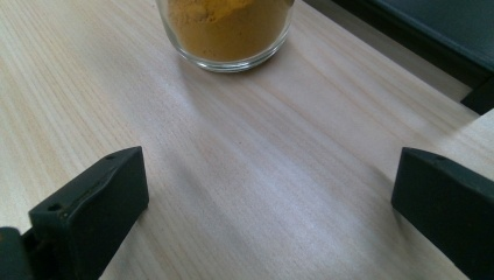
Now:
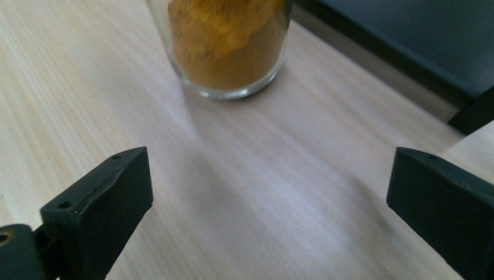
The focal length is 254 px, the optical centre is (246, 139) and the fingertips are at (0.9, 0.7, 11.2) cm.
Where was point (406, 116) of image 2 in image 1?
[416, 94]
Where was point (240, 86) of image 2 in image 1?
[240, 58]
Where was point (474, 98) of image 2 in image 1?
[491, 74]
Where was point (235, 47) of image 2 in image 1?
[239, 6]
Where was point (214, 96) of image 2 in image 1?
[212, 68]
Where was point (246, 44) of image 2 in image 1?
[250, 3]
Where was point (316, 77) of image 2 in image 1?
[321, 53]
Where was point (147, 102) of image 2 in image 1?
[140, 74]
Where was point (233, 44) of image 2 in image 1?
[236, 3]
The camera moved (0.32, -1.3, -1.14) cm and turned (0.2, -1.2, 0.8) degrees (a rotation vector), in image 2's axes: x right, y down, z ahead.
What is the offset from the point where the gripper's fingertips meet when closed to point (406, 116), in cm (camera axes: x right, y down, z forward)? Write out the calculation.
Same point in image 1: (416, 94)
Lens distortion: small
Corrected for the turn = (416, 94) rotated by (-0.2, 1.2, -0.8) degrees = (423, 92)
Disparity in y = 92 - 116 = -24 px
Pixels from centre = 92 - 139 = -47 px
Depth = (focal length · move down - pixels from centre · move ahead) / disparity = (254 · (-1.3) - (-47) · (-1.14)) / (-24) = (-330.2 - 53.58) / (-24) = -383.78 / (-24) = 16.0 cm
Right of the camera = (x - centre x) · depth / focal length = (406 - 246) · 16.0 / 254 = 10.1 cm
Down from the camera = (y - centre y) · depth / focal length = (116 - 139) · 16.0 / 254 = -1.4 cm
From the fingertips = (right, down, depth) - fingertips = (10.1, -1.4, 16.0) - (0.9, 0.7, 11.2) = (9.2, -2.1, 4.8) cm
Between the fingers? no
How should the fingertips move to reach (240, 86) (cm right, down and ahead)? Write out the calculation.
Same point in image 1: (240, 58)
Lens distortion: small
Corrected for the turn = (240, 58) rotated by (-0.2, 1.2, -0.8) degrees = (244, 59)
Disparity in y = 59 - 86 = -27 px
Pixels from centre = 59 - 139 = -80 px
Depth = (focal length · move down - pixels from centre · move ahead) / disparity = (254 · (-1.3) - (-80) · (-1.14)) / (-27) = (-330.2 - 91.2) / (-27) = -421.4 / (-27) = 15.6 cm
Right of the camera = (x - centre x) · depth / focal length = (240 - 246) · 15.6 / 254 = -0.4 cm
Down from the camera = (y - centre y) · depth / focal length = (86 - 139) · 15.6 / 254 = -3.3 cm
From the fingertips = (right, down, depth) - fingertips = (-0.4, -3.3, 15.6) - (0.9, 0.7, 11.2) = (-1.3, -4.0, 4.4) cm
Between the fingers? no
